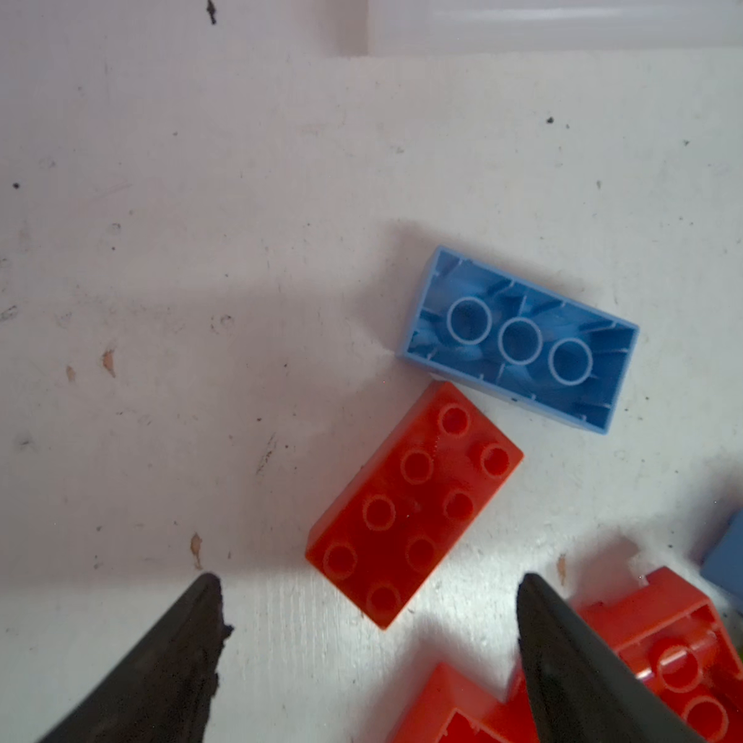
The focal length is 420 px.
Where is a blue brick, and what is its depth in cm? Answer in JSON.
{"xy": [503, 336], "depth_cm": 12.6}
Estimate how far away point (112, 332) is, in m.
0.136
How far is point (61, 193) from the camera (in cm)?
13.6
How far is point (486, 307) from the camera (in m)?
0.127
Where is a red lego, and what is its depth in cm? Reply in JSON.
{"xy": [387, 530], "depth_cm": 12.1}
